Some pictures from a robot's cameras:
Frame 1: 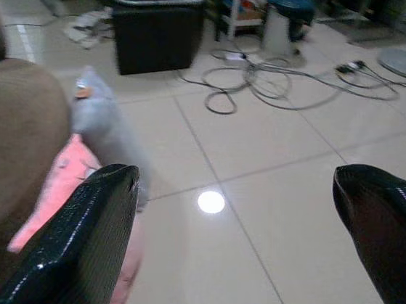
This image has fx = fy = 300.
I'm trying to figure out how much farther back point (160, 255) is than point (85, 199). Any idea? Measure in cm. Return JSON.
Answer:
{"answer_cm": 78.4}
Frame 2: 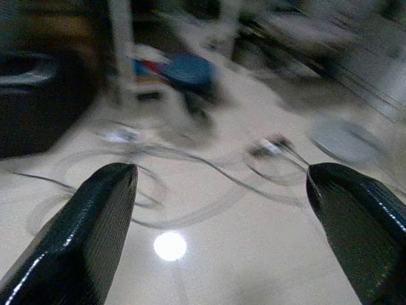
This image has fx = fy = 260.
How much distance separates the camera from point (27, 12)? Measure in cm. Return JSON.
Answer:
{"answer_cm": 85.2}
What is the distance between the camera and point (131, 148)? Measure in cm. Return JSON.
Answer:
{"answer_cm": 111.7}
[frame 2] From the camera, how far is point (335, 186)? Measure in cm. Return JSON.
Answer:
{"answer_cm": 8.1}
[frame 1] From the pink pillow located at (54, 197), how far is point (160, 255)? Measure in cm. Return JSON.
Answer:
{"answer_cm": 39.9}
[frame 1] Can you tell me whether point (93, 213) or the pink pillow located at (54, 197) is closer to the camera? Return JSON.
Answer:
{"answer": "point (93, 213)"}
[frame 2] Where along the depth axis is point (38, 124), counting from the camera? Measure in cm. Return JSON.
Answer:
{"answer_cm": 96.4}
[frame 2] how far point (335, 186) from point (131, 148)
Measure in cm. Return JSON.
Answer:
{"answer_cm": 109.4}
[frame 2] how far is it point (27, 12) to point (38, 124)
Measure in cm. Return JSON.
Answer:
{"answer_cm": 37.6}
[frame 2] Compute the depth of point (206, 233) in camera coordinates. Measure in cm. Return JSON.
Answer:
{"answer_cm": 87.9}
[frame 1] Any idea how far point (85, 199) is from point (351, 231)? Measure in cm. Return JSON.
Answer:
{"answer_cm": 7.9}
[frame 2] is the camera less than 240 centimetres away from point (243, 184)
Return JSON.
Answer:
{"answer": true}
